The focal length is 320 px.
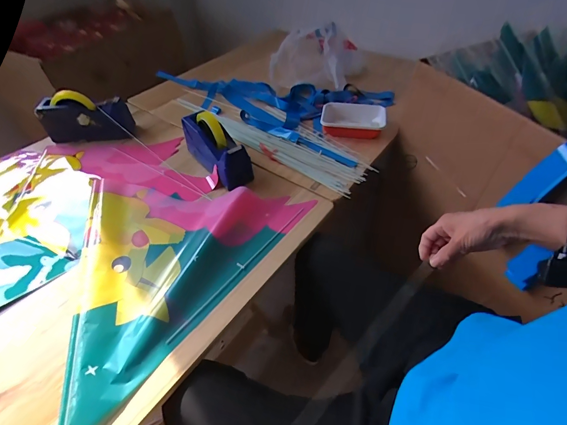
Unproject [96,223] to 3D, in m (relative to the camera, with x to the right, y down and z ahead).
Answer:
(-0.377, 0.023, 0.659)

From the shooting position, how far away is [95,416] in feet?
1.41

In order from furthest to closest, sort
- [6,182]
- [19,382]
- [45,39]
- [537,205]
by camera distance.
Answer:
[45,39] → [6,182] → [19,382] → [537,205]

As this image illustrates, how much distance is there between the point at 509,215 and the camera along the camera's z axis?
40.2 centimetres

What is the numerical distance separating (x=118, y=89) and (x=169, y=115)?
396 millimetres

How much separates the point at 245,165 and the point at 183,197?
6.08 inches

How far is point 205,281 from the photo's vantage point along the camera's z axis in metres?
0.57

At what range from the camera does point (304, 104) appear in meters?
0.97

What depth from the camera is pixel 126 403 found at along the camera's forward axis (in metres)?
0.45

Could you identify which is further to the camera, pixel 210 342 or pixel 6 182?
pixel 6 182

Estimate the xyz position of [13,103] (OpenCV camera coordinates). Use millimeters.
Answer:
(-1029, -417, 1256)

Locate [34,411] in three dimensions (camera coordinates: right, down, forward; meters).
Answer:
(-0.337, 0.270, 0.442)

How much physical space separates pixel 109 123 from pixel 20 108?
2.311 feet

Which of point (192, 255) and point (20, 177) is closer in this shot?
point (192, 255)

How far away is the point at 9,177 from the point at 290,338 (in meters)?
0.86

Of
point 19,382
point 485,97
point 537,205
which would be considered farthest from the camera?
point 485,97

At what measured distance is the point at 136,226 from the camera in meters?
0.66

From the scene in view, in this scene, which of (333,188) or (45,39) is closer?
(333,188)

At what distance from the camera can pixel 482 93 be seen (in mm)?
645

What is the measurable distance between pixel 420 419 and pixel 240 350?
750mm

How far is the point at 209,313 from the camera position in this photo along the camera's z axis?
21.08 inches

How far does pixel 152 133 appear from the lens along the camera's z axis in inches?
36.60

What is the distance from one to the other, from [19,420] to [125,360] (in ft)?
0.46
